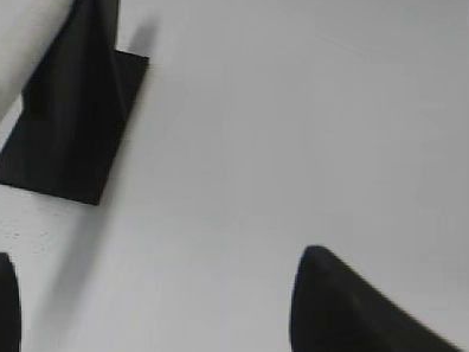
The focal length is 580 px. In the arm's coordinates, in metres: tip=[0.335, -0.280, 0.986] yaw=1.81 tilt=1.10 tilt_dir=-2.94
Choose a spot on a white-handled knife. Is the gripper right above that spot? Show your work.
White-handled knife: pixel (17, 53)
Going straight down, the gripper lands: below the picture
Error right in the picture: about -0.058 m
Error up in the picture: about 0.157 m
Picture right, in the arm's axes = (cos(yaw), sin(yaw)) = (cos(1.81), sin(1.81)) = (-0.237, 0.972)
Picture up, in the arm's axes = (-sin(yaw), cos(yaw)) = (-0.972, -0.237)
Move = error right * picture right + error up * picture up = -0.058 * (-0.237, 0.972) + 0.157 * (-0.972, -0.237) = (-0.139, -0.094) m
Goal = tip + move = (0.335, -0.280) + (-0.139, -0.094) = (0.196, -0.374) m
Distance to move = sqrt((-0.139)^2 + (-0.094)^2) = 0.168 m
Lined up (within 0.02 m)? 0.168 >= 0.02, so no
